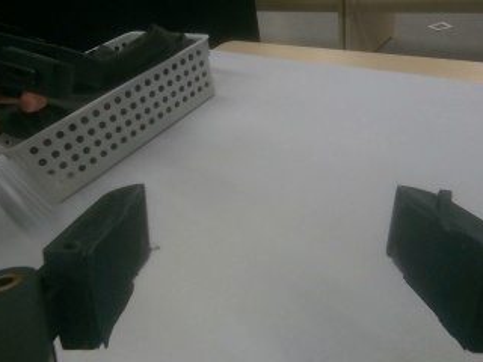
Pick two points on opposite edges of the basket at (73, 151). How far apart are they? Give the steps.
Physical size ≈ 26.7 cm
Opposite edges: (25, 170), (210, 72)
Size in pixels = √((210 - 25)² + (170 - 72)²) = 209 px
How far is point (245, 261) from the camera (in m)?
0.262
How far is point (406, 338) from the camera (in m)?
0.196
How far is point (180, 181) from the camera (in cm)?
35.5
